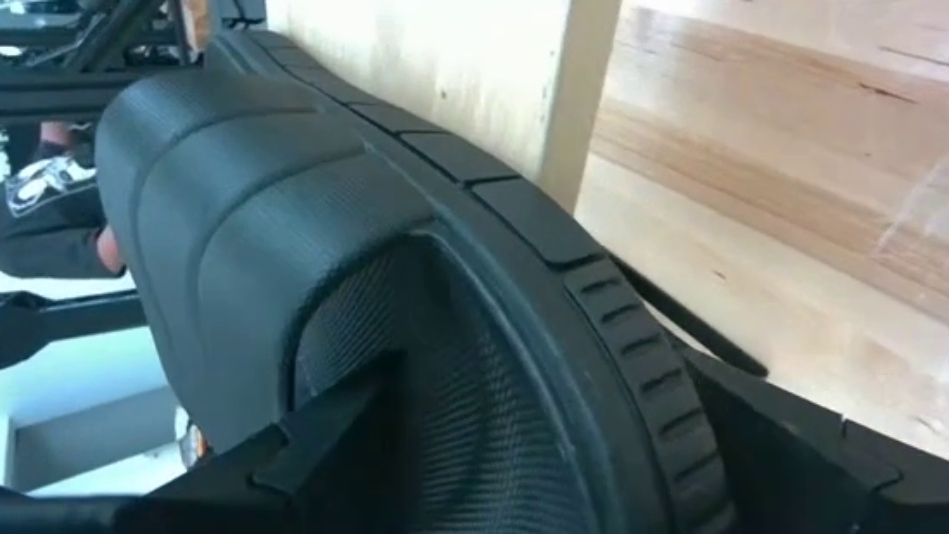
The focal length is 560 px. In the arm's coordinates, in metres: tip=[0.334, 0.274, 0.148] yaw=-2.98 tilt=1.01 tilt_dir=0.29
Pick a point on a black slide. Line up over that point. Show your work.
Black slide: pixel (403, 317)
Spot straight below the gripper: (555, 371)
Offset right in the picture ~ -0.010 m
Offset up in the picture ~ 0.016 m
Picture right, in the arm's axes = (cos(yaw), sin(yaw)) = (cos(-2.98), sin(-2.98)) = (-0.987, -0.161)
Picture up, in the arm's axes = (-sin(yaw), cos(yaw)) = (0.161, -0.987)
Move = offset right * picture right + offset up * picture up = -0.010 * (-0.987, -0.161) + 0.016 * (0.161, -0.987) = (0.012, -0.014) m
Target = tip + move = (0.334, 0.274) + (0.012, -0.014) = (0.346, 0.260) m
Length of the move = sqrt(0.012**2 + (-0.014)**2) = 0.018 m
Lined up before moving (within 0.02 m)? 0.018 < 0.02, so yes
